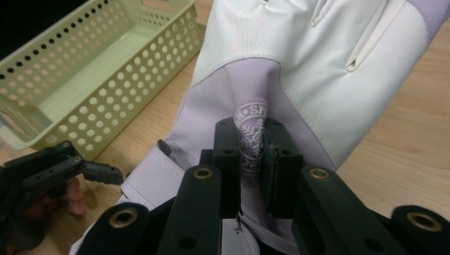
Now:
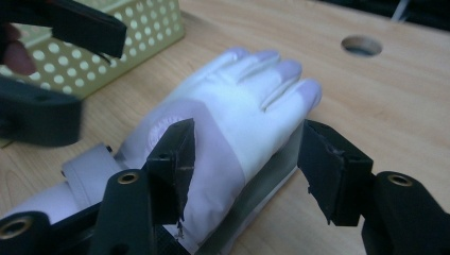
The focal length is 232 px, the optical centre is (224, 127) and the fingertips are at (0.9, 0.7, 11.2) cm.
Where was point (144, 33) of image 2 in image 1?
[166, 60]
